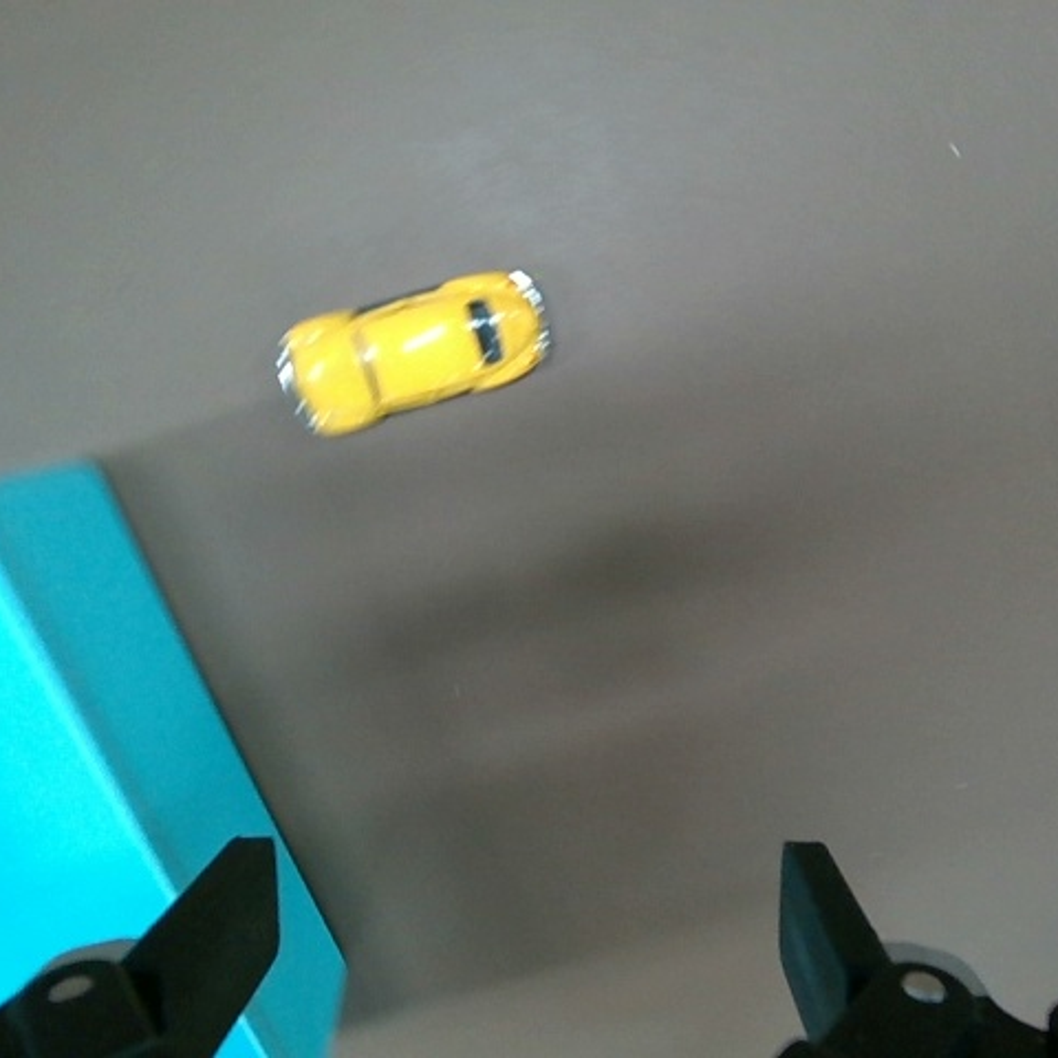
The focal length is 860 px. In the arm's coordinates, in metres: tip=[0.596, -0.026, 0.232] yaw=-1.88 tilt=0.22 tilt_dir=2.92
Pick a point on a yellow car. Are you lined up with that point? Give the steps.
Yellow car: at (463, 336)
Going straight down, the gripper lands at: (551, 511)
Gap right in the image ≈ -0.032 m
Gap up in the image ≈ 0.083 m
Image right, in the arm's axes = (cos(yaw), sin(yaw)) = (cos(-1.88), sin(-1.88)) = (-0.304, -0.953)
Image up, in the arm's axes = (-sin(yaw), cos(yaw)) = (0.953, -0.304)
Move = gap right * image right + gap up * image up = -0.032 * (-0.304, -0.953) + 0.083 * (0.953, -0.304) = (0.089, 0.005) m
Goal = tip + move = (0.596, -0.026) + (0.089, 0.005) = (0.685, -0.021) m
Length of the move = sqrt(0.089^2 + 0.005^2) = 0.089 m
Lined up (within 0.02 m)? 0.089 >= 0.02, so no
